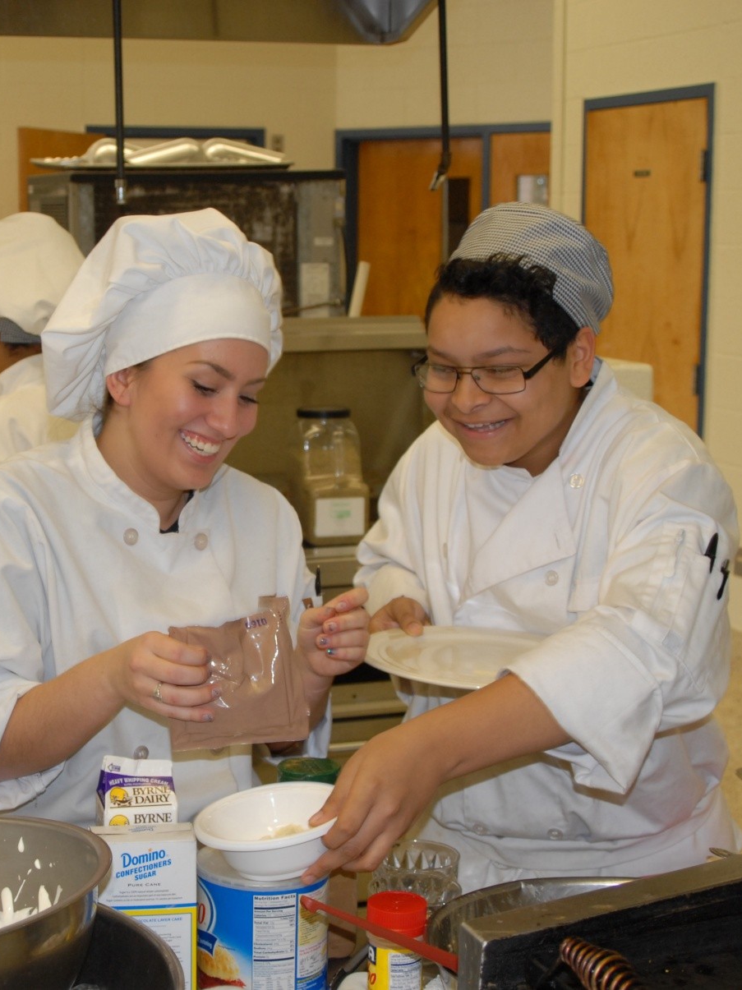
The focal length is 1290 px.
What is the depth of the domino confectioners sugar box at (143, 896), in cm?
124.7
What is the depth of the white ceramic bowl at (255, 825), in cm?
131.5
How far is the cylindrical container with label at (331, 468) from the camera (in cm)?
324.6
